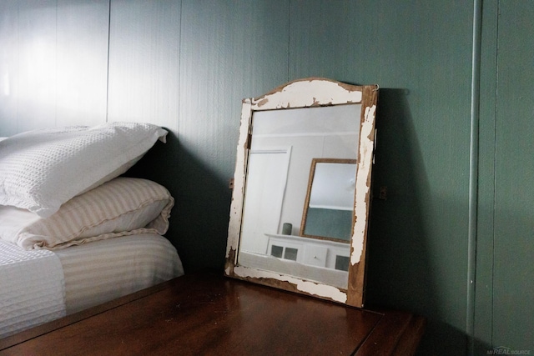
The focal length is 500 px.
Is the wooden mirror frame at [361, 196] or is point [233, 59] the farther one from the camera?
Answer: point [233, 59]
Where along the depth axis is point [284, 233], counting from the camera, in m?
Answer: ~1.29m
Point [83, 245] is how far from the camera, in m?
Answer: ~1.28m
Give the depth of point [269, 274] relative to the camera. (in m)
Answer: ~1.28m
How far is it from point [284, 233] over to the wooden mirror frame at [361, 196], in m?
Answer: ~0.24m
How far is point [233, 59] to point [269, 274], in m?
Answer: ~0.64m
